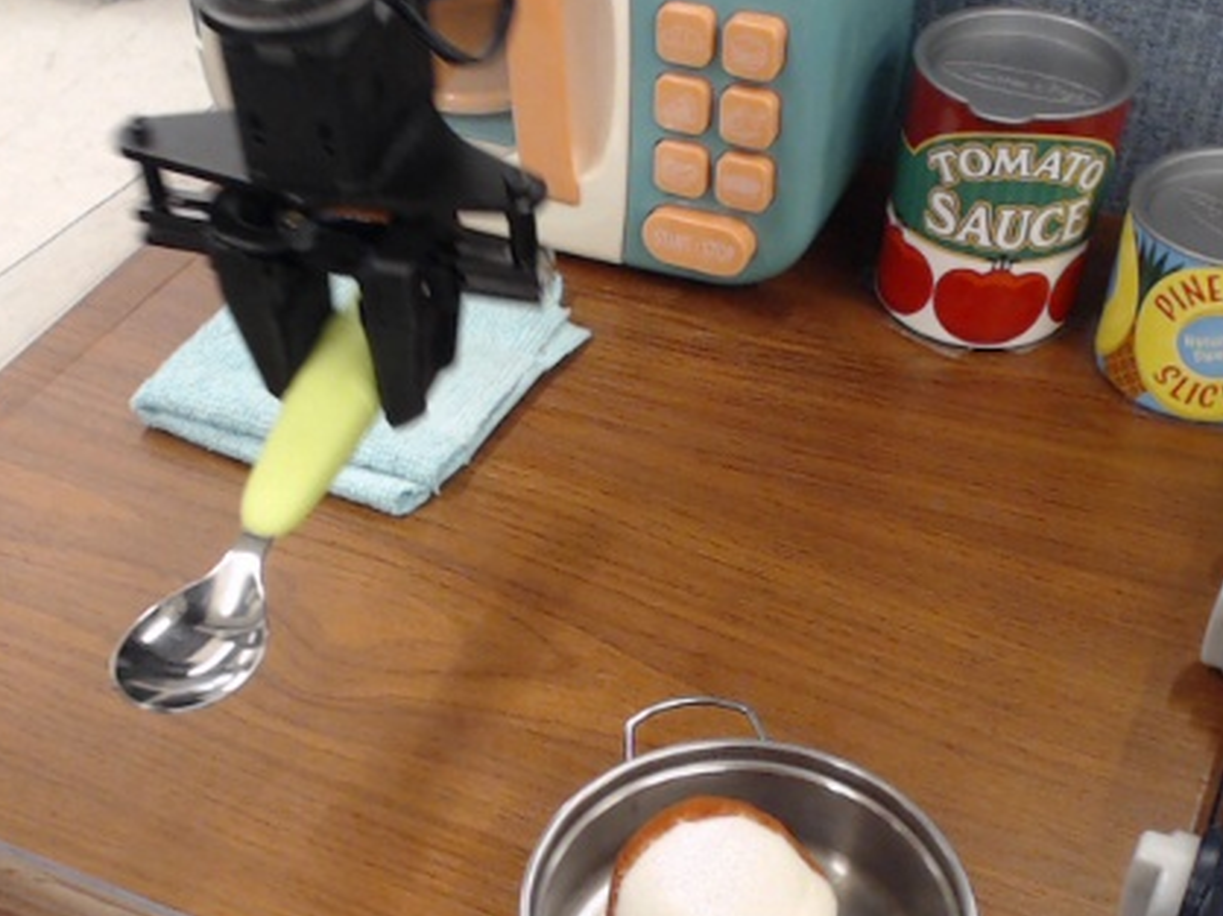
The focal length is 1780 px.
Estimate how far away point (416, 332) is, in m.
0.41
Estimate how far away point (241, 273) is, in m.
0.41
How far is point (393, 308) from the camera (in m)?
0.40
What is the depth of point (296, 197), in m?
0.39
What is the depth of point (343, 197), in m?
0.39
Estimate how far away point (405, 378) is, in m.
0.42
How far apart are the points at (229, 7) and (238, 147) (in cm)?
4.9
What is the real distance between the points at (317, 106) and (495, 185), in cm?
4.2
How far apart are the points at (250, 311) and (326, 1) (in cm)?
8.8
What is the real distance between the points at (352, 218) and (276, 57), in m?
0.05
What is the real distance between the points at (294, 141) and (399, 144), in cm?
2.8
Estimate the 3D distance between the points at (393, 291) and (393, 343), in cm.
1.7
